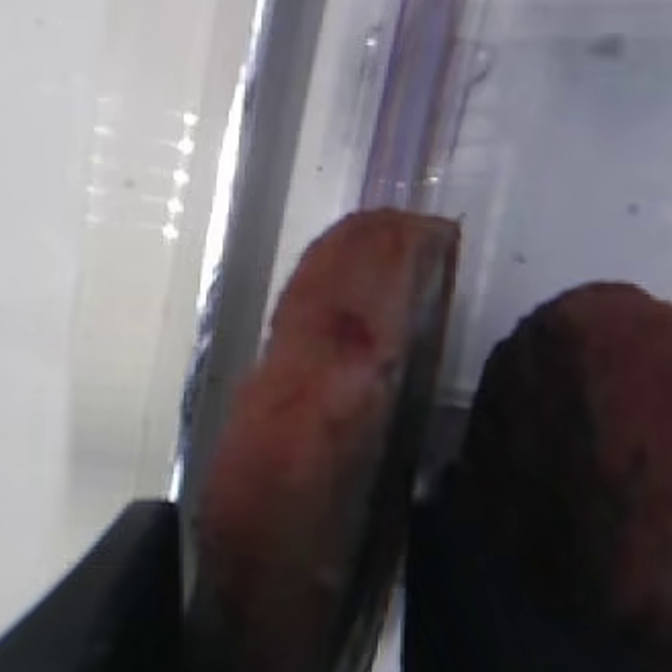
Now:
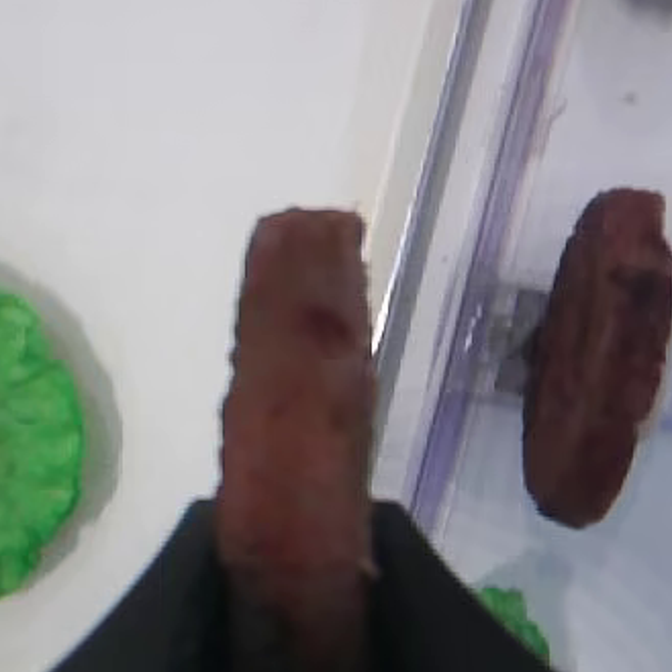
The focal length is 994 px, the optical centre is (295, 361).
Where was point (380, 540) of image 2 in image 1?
on the gripper
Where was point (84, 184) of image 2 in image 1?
out of view
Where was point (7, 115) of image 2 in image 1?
out of view
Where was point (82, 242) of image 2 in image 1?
out of view
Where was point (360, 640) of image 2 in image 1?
on the gripper
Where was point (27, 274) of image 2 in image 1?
out of view
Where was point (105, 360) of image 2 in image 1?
out of view
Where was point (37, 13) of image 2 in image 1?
out of view
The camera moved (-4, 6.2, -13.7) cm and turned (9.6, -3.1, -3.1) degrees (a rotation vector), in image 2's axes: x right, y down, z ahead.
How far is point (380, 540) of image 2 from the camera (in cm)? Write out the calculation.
In image 1: it moves with the camera, so can't triangulate
Estimated depth ≈ 10.6 cm
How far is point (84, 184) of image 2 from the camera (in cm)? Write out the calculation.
In image 1: out of view, so can't triangulate
Estimated depth ≈ 32.4 cm
